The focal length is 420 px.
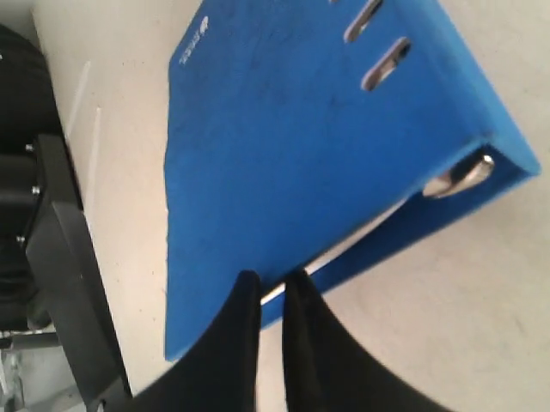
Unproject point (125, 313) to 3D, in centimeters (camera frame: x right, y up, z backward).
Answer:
(-11.5, -9.8, -33.1)

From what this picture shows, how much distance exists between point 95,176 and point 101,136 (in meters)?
0.038

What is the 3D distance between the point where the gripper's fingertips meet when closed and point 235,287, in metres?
0.019

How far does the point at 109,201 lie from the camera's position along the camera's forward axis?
376mm

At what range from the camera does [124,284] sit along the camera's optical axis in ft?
1.110

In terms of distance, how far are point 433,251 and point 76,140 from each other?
42.0 centimetres

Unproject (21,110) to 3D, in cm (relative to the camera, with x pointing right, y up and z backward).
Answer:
(-29.0, 8.9, -49.1)

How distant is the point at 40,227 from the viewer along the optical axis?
43.4 cm

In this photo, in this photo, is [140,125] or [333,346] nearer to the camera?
[333,346]

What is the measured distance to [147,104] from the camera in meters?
0.329

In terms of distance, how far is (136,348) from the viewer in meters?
0.311

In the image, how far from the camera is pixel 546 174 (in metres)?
0.118

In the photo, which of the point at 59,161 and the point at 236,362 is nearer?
the point at 236,362

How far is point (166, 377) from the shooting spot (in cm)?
6.9

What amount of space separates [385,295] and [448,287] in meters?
0.024

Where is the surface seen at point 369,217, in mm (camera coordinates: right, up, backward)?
(22, -7, -100)

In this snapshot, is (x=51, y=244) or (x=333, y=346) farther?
(x=51, y=244)

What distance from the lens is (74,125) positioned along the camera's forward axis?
1.539ft

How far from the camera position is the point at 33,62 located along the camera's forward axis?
55.9cm

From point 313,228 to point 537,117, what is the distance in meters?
0.071

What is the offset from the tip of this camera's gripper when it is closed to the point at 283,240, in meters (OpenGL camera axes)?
(0.003, 0.016, -0.005)

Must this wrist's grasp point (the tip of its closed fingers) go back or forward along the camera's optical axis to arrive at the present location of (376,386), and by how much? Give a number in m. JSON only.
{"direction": "back", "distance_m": 0.055}

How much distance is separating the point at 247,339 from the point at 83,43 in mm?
475

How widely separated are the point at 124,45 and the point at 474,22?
31.6 centimetres

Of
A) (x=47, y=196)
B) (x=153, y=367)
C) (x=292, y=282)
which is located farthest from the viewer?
(x=47, y=196)

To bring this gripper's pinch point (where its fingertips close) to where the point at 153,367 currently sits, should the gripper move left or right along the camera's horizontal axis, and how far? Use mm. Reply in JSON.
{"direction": "left", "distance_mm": 81}

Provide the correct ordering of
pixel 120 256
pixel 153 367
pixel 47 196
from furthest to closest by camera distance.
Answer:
pixel 47 196
pixel 120 256
pixel 153 367
